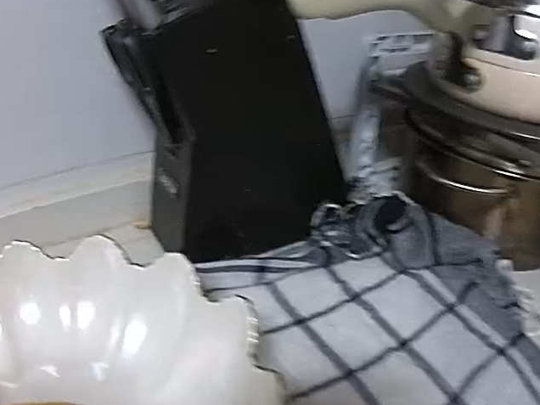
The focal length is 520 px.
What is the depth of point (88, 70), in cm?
39.9
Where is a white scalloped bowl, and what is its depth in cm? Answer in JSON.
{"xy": [92, 328], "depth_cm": 32.9}
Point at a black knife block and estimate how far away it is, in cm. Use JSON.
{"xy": [224, 79], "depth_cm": 34.1}
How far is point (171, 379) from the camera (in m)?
0.313
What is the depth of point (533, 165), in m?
0.379
